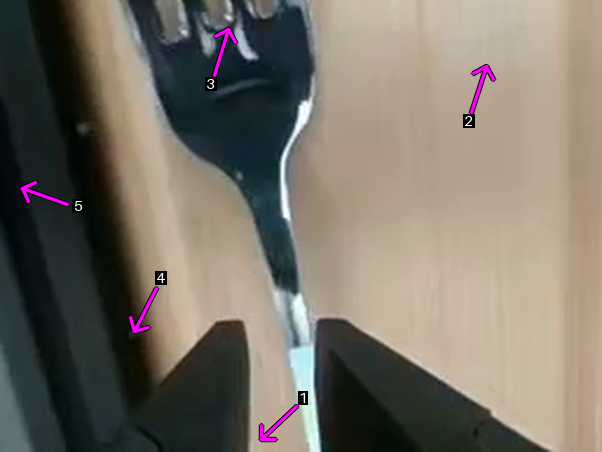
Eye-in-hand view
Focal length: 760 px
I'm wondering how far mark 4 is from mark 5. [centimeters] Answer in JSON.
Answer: {"result_cm": 3.4}
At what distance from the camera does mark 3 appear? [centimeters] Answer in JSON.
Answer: {"result_cm": 11.9}
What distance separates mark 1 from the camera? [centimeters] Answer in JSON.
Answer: {"result_cm": 14.9}
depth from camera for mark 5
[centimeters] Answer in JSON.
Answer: {"result_cm": 12.2}
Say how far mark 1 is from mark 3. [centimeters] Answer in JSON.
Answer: {"result_cm": 7.8}
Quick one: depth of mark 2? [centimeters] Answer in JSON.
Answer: {"result_cm": 12.7}
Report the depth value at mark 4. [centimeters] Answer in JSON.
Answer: {"result_cm": 13.8}
